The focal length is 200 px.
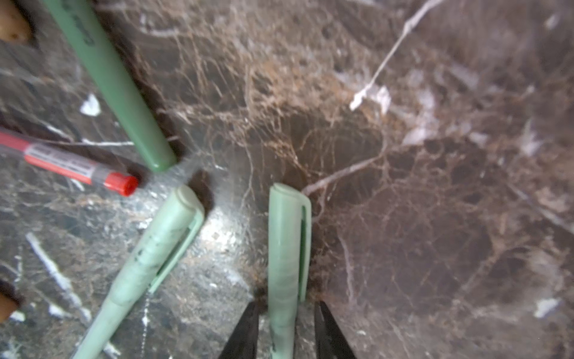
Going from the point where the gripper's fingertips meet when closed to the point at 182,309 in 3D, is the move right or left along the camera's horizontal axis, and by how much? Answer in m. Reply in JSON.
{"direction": "left", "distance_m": 0.057}

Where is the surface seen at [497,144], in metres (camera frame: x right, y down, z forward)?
(0.083, -0.013, 0.079)

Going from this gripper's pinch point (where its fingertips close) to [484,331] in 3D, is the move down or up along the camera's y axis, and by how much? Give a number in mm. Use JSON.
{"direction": "down", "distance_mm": 19}

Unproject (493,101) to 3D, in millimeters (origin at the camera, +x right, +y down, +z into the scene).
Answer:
(78, -27, 75)

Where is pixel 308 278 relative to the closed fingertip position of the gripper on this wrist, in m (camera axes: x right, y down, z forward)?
(0.006, -0.007, 0.002)

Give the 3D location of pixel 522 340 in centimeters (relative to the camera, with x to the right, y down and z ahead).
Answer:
(11.9, 7.5, 10.0)

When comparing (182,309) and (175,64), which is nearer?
(175,64)

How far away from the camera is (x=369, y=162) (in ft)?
0.269

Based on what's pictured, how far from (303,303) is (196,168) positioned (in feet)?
0.258

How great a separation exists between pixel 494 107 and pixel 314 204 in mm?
76

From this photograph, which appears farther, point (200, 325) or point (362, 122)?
point (200, 325)

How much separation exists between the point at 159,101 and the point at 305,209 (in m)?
0.070

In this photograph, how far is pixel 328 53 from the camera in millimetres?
73

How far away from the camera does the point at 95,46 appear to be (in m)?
0.066

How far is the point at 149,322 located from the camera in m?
0.106

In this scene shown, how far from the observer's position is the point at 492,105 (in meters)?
0.075

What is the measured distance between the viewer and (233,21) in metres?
0.072

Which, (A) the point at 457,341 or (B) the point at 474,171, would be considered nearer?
(B) the point at 474,171

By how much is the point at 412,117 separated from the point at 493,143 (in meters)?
0.034

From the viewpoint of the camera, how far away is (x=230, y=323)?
0.104 metres

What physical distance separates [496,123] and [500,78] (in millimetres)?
15

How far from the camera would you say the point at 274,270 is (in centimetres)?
8.1

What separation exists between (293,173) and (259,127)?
2.2 centimetres

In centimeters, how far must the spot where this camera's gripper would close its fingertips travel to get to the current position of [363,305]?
3.5

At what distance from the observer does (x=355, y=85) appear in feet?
0.247
